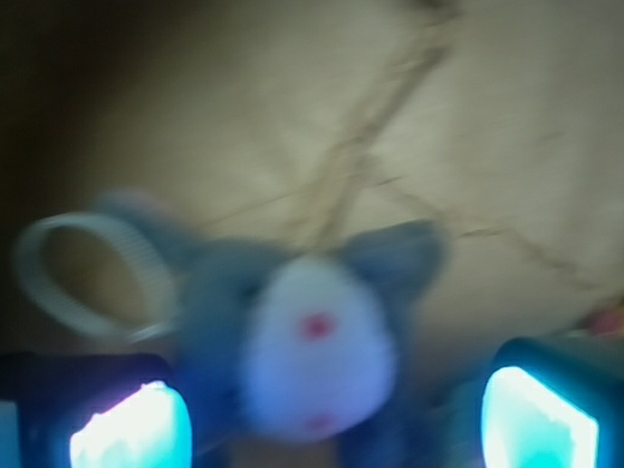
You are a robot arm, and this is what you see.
Let me know the depth of point 478,389. Tell me briefly.

Roughly 105 mm.

How much distance separates the camera from point 487,249? Tell me briefly.

Roughly 103 mm.

How far away does point 277,331 sit from the point where this was shot? Tell me briefly.

Looks like 63 mm.

what's the real distance point 277,331 to point 453,208
Tell me briefly.

Roughly 62 mm in a straight line.

distance from camera to point 453,208? Tell me briefly.

Roughly 103 mm.

Please estimate how far point 202,29 lies from point 478,389. Tell me briefly.

Close to 122 mm.

What distance separates point 505,209 from the camera? Answer in a sentence.

I'd estimate 102 mm.

